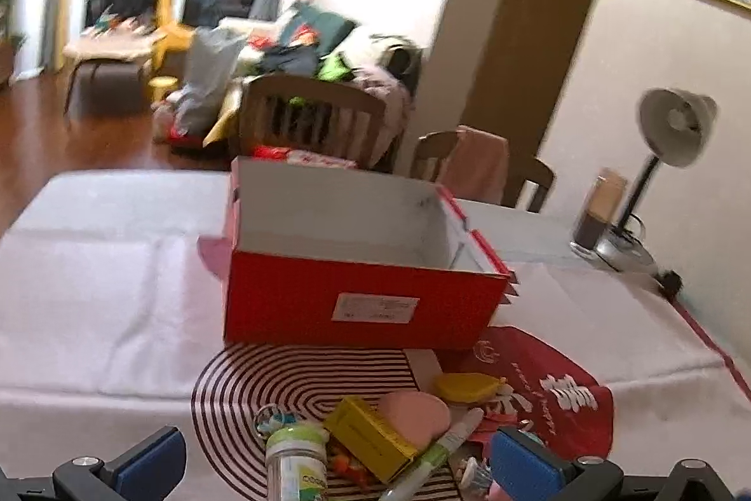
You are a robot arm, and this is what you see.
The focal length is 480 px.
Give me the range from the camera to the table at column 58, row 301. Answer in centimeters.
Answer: 44.1 centimeters
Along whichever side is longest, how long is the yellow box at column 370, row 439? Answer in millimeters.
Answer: 74 millimeters
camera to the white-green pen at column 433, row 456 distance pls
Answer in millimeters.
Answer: 376 millimeters
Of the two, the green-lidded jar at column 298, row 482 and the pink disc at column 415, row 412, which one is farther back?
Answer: the pink disc
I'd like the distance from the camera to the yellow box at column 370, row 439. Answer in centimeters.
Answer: 36.1 centimeters
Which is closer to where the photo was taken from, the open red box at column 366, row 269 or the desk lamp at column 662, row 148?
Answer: the open red box
